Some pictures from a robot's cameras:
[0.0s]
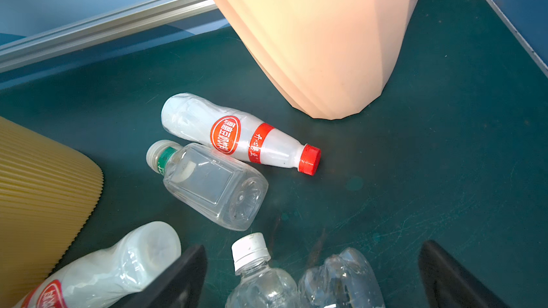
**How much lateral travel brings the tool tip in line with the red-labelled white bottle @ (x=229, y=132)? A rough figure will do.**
84 millimetres left.

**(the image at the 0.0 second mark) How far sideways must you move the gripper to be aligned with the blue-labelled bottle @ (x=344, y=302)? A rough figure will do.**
28 millimetres right.

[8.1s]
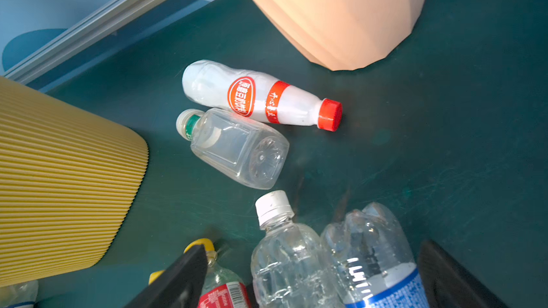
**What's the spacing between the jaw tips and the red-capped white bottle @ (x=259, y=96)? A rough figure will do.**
About 173 millimetres.

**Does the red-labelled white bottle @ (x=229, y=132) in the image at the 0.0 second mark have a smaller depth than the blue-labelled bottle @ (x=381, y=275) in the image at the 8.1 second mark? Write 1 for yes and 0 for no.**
0

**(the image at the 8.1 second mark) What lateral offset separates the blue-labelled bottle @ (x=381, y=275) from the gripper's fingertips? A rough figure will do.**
50 millimetres right.

